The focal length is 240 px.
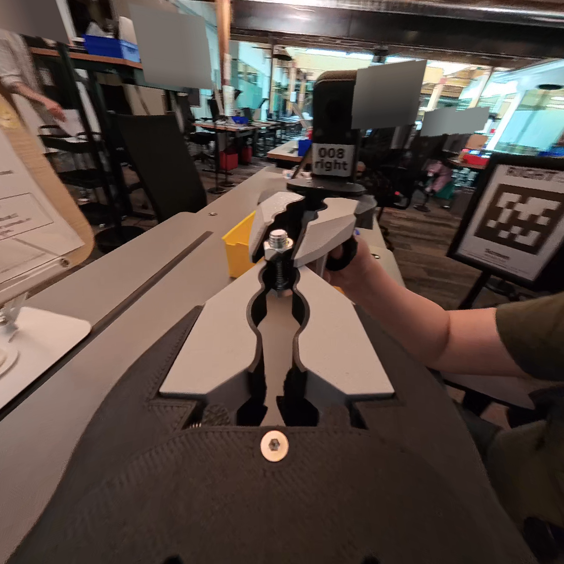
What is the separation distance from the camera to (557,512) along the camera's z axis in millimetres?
275

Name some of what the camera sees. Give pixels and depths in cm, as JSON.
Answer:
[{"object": "yellow bin", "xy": [241, 247], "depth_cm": 49.9}, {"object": "instruction board", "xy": [30, 213], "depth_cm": 29.7}, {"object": "steel bolt", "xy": [279, 276], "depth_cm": 12.9}, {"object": "hex nut", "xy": [277, 248], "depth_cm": 12.0}, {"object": "grey table", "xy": [122, 290], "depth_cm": 48.8}]

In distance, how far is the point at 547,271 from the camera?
0.609 m

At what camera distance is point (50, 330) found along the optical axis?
386mm

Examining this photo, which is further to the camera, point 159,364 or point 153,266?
point 153,266

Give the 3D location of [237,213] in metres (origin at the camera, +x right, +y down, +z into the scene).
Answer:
(-0.186, -0.282, 0.980)

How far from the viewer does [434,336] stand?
350 mm

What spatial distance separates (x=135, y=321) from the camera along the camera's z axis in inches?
16.72

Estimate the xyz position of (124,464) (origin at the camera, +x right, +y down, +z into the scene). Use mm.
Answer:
(-34, 39, 51)

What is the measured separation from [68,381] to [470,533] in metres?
0.444

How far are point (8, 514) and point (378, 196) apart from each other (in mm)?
2371

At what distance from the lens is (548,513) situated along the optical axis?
0.280m

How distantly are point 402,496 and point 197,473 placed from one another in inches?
1.53

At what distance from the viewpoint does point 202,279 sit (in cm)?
55.0

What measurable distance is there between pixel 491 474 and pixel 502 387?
0.788 feet

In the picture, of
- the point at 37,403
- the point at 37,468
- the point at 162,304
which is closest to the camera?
the point at 37,468

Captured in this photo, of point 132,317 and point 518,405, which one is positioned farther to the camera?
point 518,405

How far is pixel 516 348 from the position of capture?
29.6 cm
